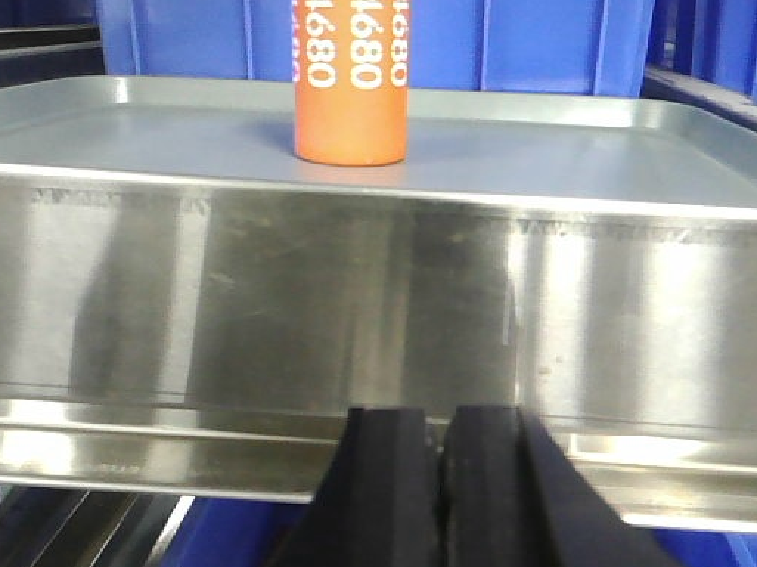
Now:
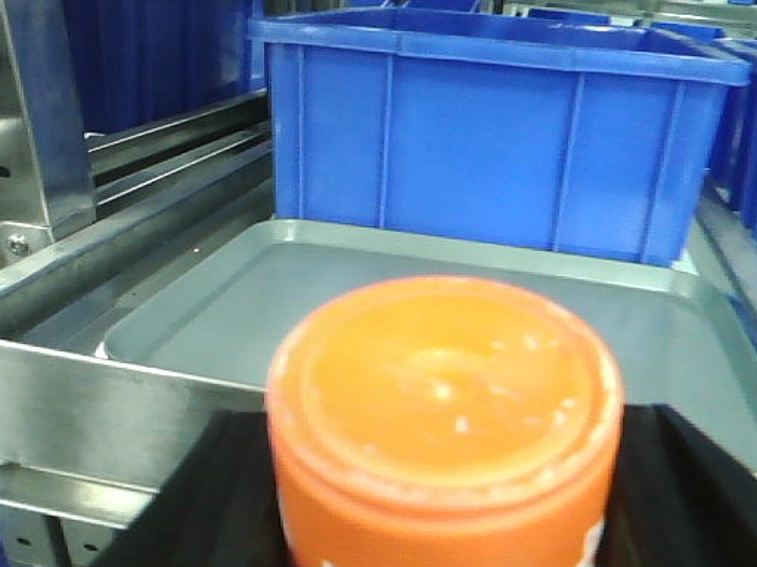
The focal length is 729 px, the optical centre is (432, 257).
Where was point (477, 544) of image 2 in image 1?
moved
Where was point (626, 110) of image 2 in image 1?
out of view
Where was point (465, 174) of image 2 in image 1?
hidden
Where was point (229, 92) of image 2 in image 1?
[77, 15]
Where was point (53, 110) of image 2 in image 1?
out of view
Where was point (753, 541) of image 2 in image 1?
on the gripper
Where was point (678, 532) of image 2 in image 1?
on the gripper
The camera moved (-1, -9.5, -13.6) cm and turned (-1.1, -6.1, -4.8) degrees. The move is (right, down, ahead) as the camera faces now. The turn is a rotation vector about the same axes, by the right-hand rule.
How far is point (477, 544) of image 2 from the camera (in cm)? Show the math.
In image 1: it moved, so can't triangulate
Depth by eye ≈ 8.2 cm
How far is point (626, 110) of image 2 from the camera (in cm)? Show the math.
In image 1: out of view, so can't triangulate
Depth by eye ≈ 51.8 cm
